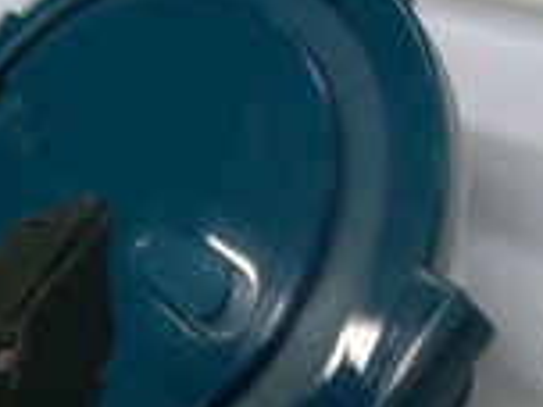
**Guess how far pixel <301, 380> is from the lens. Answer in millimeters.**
130 millimeters

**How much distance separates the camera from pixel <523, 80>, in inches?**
10.3 inches

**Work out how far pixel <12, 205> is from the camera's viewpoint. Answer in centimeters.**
19.0 centimeters

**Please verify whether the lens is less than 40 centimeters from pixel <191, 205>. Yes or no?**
yes

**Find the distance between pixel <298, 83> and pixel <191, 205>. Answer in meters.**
0.033 meters

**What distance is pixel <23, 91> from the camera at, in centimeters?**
20.2 centimeters

